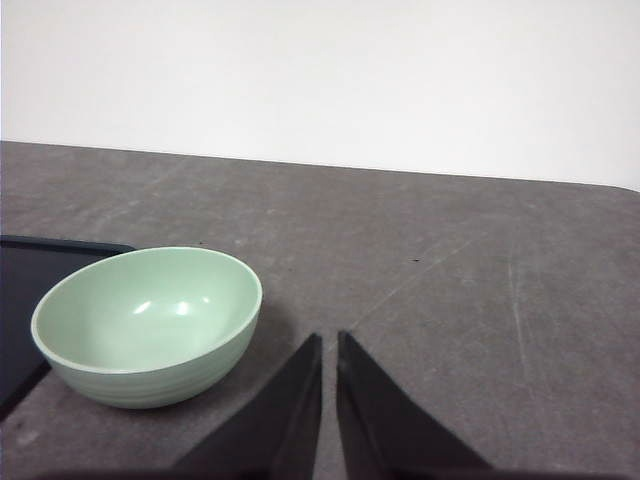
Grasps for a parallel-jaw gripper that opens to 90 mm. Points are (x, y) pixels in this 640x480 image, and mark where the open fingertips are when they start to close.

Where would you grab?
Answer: [[0, 366], [120, 341]]

